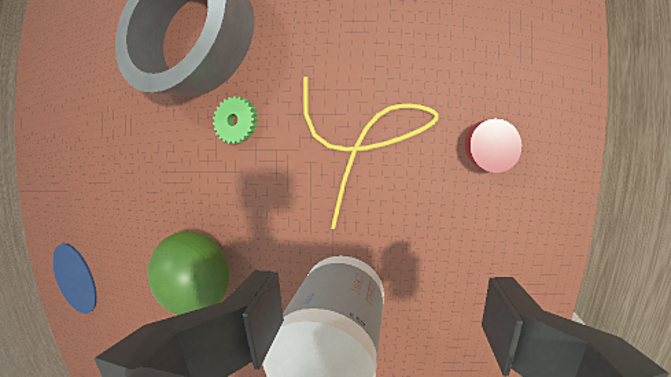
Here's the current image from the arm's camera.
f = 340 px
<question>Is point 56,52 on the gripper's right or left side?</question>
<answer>left</answer>
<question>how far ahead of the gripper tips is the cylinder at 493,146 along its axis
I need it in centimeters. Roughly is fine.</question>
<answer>about 10 cm</answer>
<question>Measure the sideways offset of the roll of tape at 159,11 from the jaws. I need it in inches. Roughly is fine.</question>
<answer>left by 7 in</answer>
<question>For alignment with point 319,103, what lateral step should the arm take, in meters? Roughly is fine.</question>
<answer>left by 0.05 m</answer>
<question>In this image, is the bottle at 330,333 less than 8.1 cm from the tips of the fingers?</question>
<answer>yes</answer>
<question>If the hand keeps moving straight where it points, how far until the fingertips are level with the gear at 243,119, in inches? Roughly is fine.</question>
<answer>about 5 in</answer>
